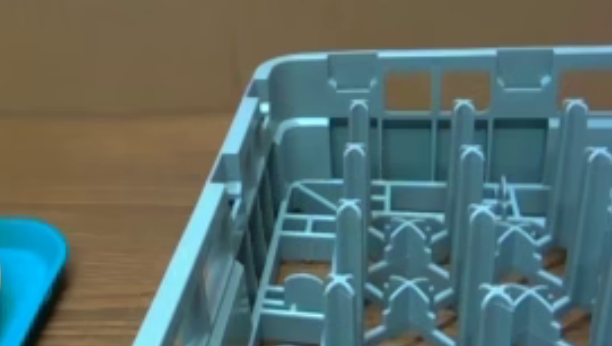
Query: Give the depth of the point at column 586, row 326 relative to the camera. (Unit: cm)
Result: 39.1 cm
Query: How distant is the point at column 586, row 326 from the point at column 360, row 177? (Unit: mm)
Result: 129 mm
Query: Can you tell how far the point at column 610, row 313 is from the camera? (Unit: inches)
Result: 13.0 in
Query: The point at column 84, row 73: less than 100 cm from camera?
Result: Yes
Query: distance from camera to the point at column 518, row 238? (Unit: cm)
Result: 43.2 cm
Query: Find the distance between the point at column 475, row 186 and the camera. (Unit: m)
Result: 0.422 m
